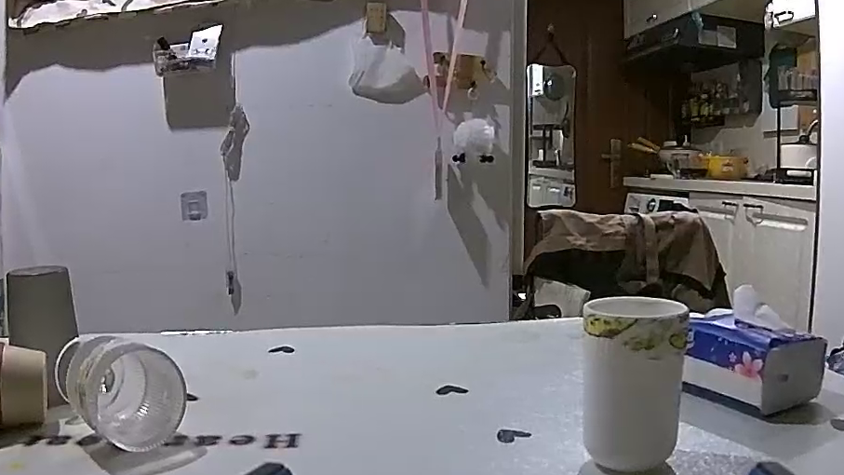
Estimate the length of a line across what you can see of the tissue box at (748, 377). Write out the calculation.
Real size ≈ 6.6 cm
Opposite edges: (740, 409), (763, 327)
Size in pixels = √((763 − 740)² + (409 − 327)²) = 85 px
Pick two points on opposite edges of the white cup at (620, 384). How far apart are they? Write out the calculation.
Real size ≈ 5.9 cm
Opposite edges: (583, 384), (680, 384)
Size in pixels = 680 − 583 = 97 px
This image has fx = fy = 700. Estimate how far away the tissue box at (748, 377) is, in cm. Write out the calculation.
Depth = focal length × real size / size in pixels = 700 × 6.6 / 85 = 54.4 cm
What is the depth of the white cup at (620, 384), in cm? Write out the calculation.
Depth = focal length × real size / size in pixels = 700 × 5.9 / 97 = 42.6 cm
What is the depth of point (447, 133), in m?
1.374
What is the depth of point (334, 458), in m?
0.434
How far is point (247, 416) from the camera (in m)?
0.502
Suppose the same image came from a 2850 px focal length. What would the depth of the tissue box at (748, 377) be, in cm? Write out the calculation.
Depth = focal length × real size / size in pixels = 2850 × 6.6 / 85 = 221.3 cm
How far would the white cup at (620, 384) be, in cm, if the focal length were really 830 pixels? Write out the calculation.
Depth = focal length × real size / size in pixels = 830 × 5.9 / 97 = 50.5 cm
